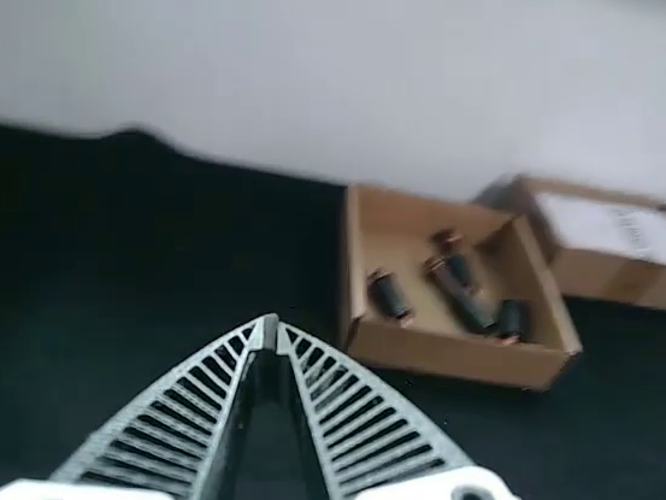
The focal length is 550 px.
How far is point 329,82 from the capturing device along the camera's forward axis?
556mm

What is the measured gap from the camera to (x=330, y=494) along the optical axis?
81 millimetres

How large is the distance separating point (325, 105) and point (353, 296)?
24.2 centimetres

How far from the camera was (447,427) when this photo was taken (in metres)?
0.39

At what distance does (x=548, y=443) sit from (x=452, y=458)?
367mm

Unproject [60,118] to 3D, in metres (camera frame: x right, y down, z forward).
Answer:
(-0.276, -0.133, 0.548)

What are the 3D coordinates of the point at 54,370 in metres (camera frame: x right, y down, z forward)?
(-0.178, 0.077, 0.349)

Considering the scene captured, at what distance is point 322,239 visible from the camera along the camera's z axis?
1.753 ft

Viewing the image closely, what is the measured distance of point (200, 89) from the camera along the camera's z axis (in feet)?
1.80

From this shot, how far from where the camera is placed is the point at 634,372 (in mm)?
493

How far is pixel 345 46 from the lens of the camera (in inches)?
20.88

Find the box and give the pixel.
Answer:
(359, 275)

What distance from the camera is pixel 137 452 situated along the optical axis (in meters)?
0.09

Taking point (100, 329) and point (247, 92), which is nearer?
point (100, 329)

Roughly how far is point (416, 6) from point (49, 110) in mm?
372

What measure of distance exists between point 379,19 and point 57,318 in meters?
0.38

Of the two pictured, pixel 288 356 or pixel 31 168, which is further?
pixel 31 168
